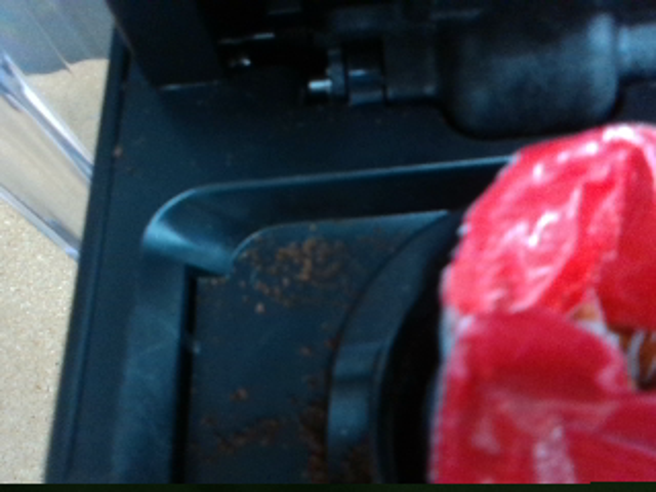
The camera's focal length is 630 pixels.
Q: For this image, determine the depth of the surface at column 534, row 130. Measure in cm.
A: Depth: 8.1 cm.
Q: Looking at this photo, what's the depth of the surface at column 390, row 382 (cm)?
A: I'd say 7.2 cm.
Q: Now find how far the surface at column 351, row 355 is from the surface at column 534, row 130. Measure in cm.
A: Approximately 3.7 cm.
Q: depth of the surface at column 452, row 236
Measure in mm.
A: Looks like 79 mm.
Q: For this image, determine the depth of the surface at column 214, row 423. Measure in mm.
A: Its depth is about 77 mm.
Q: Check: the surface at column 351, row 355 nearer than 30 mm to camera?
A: no
